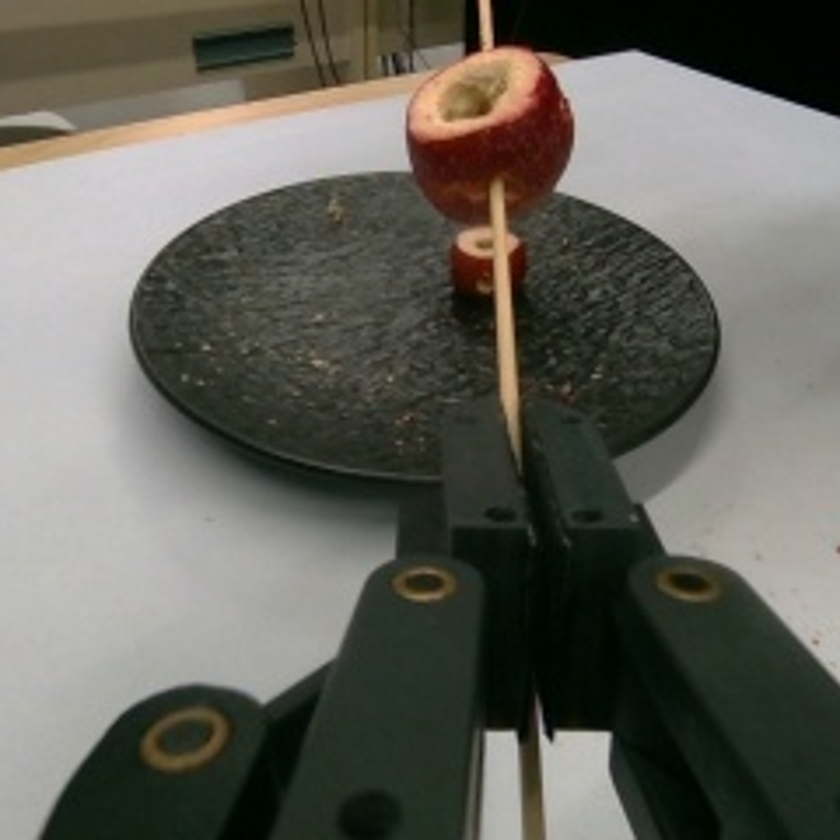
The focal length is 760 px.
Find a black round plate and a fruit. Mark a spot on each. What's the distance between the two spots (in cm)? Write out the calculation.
Black round plate: at (313, 344), depth ≈ 27.0 cm
Fruit: at (488, 131), depth ≈ 16.8 cm
Gap across the image ≈ 6.6 cm
Depth gap = 27.0 - 16.8 = 10.2 cm
Total distance = √(gap across the image² + depth gap²) = √(6.6² + 10.2²) = 12.1 cm
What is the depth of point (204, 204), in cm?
37.6
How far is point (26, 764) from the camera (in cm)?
16.2
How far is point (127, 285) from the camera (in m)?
0.32
